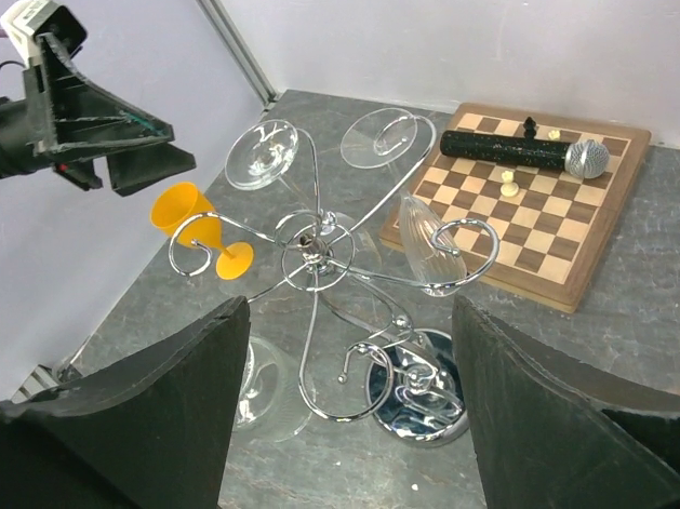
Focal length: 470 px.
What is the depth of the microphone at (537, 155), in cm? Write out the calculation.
Actual span ~ 23.5 cm
Edge pixels: (440, 149), (609, 160)
Apparent span = sqrt((609 - 440)**2 + (160 - 149)**2) = 169 px
Depth = focal length * actual span / apparent span = 470 * 23.5 / 169 = 65.4 cm
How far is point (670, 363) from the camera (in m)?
0.501
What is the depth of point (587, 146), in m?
0.591
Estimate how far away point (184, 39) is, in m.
0.900
